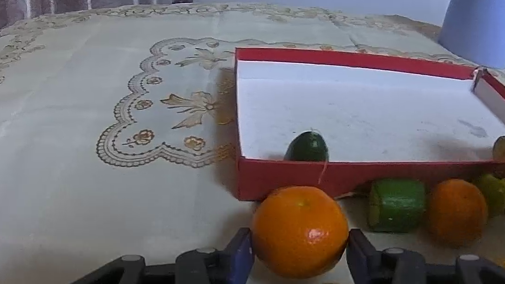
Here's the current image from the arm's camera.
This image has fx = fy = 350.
distance from the red tray at (x=405, y=170) to the table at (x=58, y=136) in centimetres? Just the number.
Answer:
27.4
How wide does the large orange measure in centimetres? Just the number.
Answer:
4.0
Which sits in front relative to the camera, the red tray or the large orange?
Answer:
large orange
